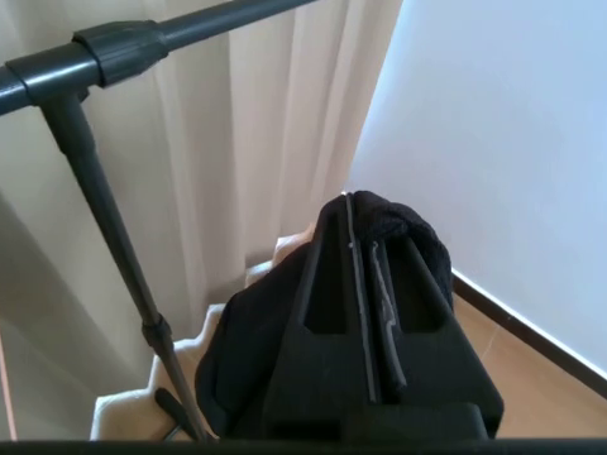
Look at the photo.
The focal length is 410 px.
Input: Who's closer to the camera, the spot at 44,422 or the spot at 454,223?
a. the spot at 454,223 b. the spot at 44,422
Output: b
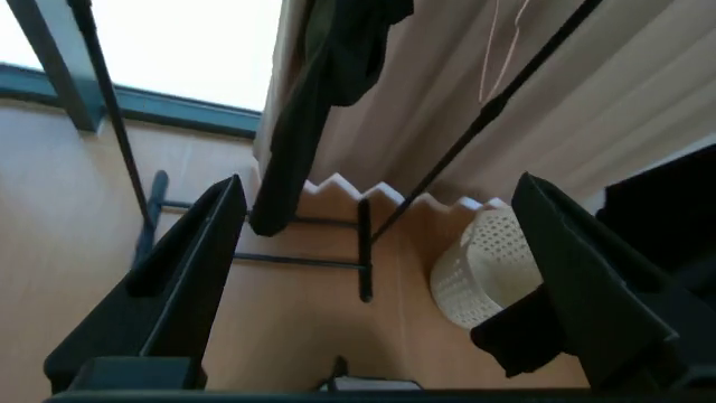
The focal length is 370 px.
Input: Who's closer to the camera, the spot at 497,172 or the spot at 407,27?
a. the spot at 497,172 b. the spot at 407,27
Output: b
